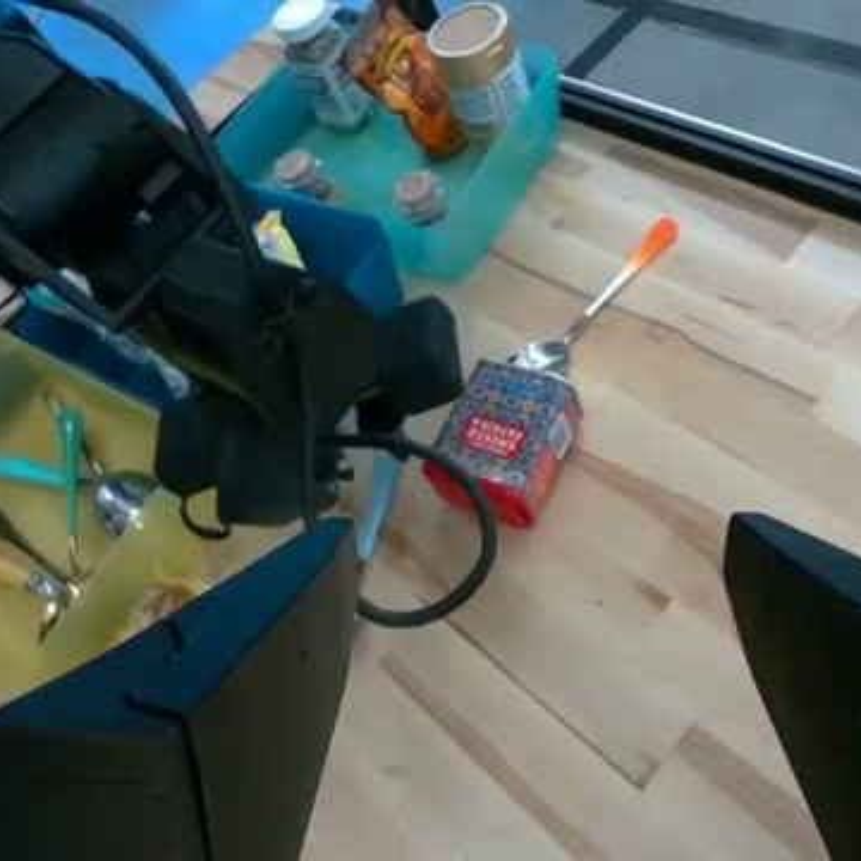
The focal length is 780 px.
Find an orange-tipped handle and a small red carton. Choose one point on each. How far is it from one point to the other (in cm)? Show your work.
Orange-tipped handle: pixel (666, 230), depth ≈ 54.0 cm
Small red carton: pixel (517, 414), depth ≈ 44.9 cm
Offset across the image ≈ 16.7 cm
Depth offset = 54.0 - 44.9 = 9.1 cm
Total distance = √(offset across the image² + depth offset²) = √(16.7² + 9.1²) = 19.0 cm
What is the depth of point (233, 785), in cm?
6.7
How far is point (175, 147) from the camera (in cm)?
30.9
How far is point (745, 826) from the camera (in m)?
0.357
